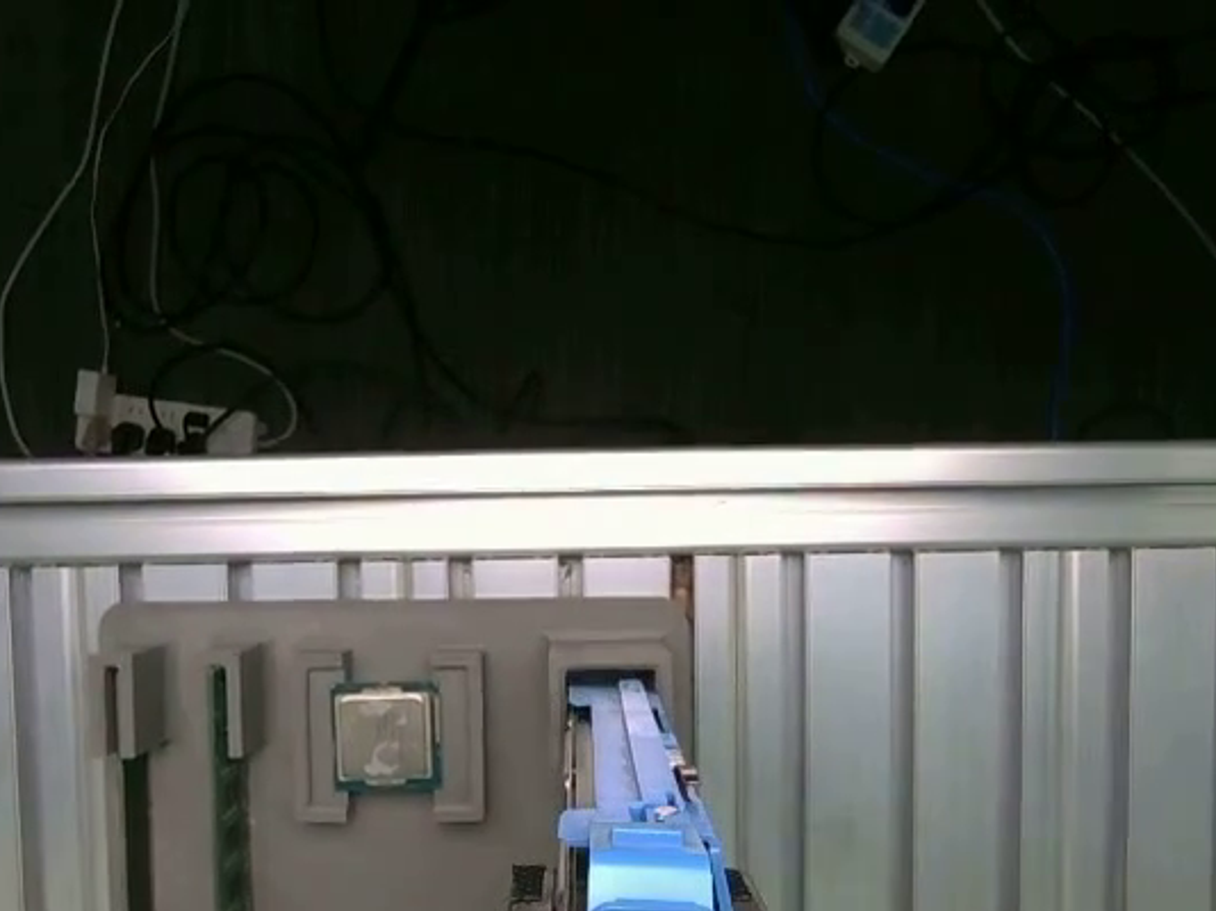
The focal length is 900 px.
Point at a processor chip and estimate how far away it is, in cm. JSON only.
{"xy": [385, 729], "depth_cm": 30.7}
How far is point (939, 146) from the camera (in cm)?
113.9
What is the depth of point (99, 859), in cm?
33.1
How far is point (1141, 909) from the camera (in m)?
0.334
